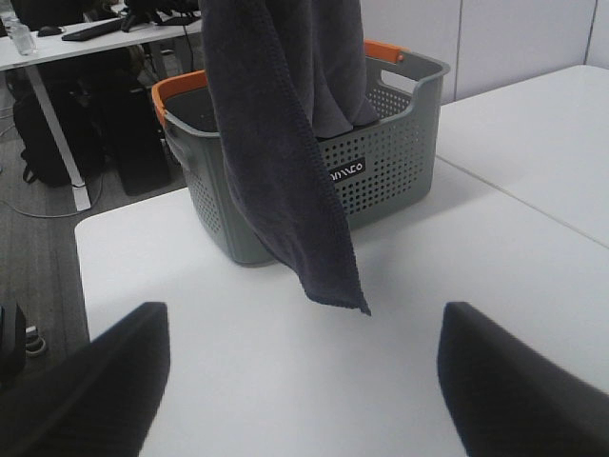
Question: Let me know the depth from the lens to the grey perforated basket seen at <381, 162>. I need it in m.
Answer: 0.605

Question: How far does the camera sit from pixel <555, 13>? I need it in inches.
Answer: 40.4

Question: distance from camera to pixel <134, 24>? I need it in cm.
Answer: 184.4

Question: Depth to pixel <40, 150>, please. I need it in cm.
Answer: 187.9

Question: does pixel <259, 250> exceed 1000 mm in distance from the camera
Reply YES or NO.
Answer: NO

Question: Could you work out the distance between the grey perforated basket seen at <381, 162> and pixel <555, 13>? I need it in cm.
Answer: 70.7

